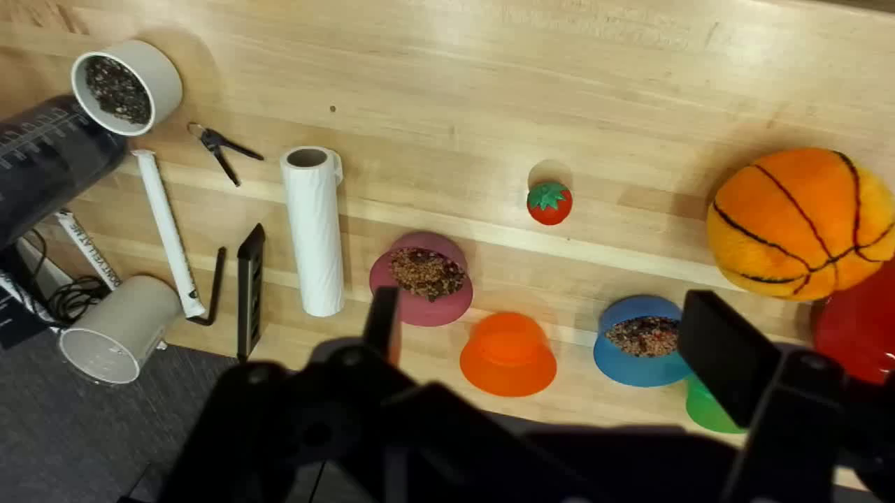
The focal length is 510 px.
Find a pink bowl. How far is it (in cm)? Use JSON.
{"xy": [421, 283], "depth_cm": 61.5}
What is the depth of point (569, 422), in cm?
75.8
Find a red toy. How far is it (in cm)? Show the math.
Position in the image: (552, 211)
Edge pixels: (526, 202), (572, 202)
Apparent size = 572 - 526 = 46 px
Real size ≈ 4.4 cm
Depth = focal length × real size / apparent size = 510 × 4.4 / 46 = 48.8 cm
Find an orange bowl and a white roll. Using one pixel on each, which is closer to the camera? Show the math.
Orange bowl: at (507, 356), depth ≈ 68.2 cm
White roll: at (314, 230), depth ≈ 55.6 cm
Depths: 55.6 < 68.2
Closer to the camera: white roll
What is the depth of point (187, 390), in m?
2.574
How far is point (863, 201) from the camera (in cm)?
39.9
